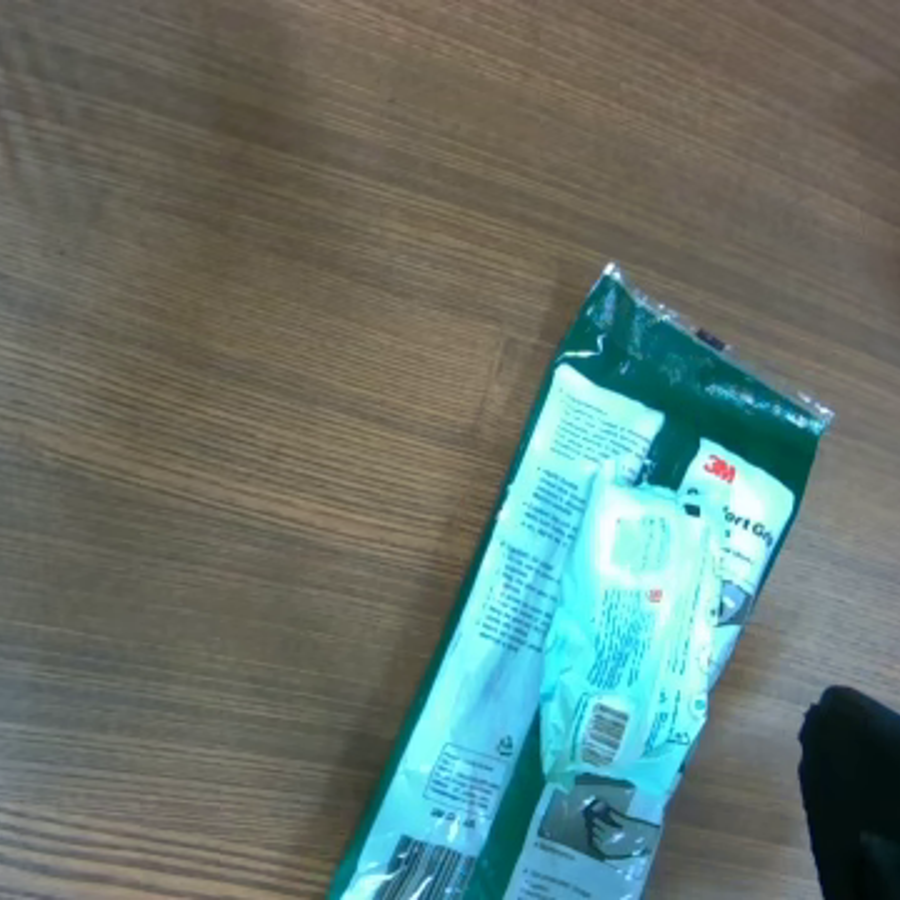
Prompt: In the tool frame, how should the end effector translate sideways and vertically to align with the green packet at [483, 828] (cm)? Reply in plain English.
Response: The in-plane displacement from the gripper axis to the green packet at [483, 828] amounts to 4.0 centimeters right and 19.8 centimeters down.

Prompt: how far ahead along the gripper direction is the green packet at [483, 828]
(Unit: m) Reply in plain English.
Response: The green packet at [483, 828] lies ahead of the gripper tips, along the gripper axis, by 0.147 meters.

